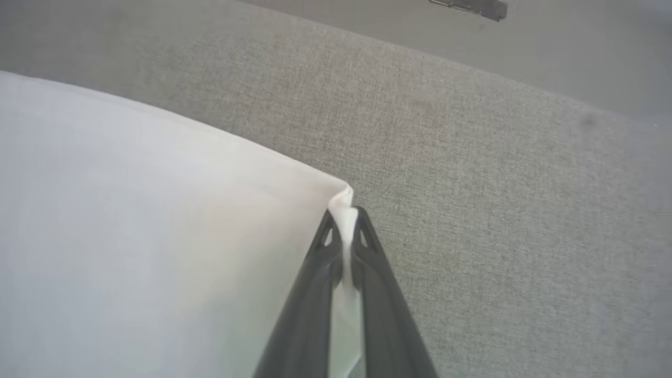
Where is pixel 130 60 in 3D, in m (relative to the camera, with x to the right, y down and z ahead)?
(-0.109, -0.068, 0.131)

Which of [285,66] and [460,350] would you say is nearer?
[460,350]

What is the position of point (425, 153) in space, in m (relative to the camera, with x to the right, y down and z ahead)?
(0.045, -0.018, 0.131)

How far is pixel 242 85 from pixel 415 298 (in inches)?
5.27

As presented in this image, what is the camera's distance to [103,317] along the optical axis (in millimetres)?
102

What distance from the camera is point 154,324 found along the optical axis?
0.103 meters

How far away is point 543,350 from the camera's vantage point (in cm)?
12.1

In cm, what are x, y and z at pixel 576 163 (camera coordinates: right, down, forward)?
(13.1, -1.4, 13.9)

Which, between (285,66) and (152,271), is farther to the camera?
(285,66)

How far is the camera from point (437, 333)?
0.116 meters

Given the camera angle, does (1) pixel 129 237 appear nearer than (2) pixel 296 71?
Yes

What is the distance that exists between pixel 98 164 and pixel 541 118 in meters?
0.230

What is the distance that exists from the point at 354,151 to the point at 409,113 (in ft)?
0.122

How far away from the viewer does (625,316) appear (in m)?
0.127

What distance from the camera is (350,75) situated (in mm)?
140

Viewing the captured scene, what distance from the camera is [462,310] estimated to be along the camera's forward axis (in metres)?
0.118

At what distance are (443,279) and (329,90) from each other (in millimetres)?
109

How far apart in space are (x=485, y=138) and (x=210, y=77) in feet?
0.484

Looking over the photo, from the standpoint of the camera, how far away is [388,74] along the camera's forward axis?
0.470 ft

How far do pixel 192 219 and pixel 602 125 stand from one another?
0.231 metres

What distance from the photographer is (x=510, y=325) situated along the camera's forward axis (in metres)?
0.120
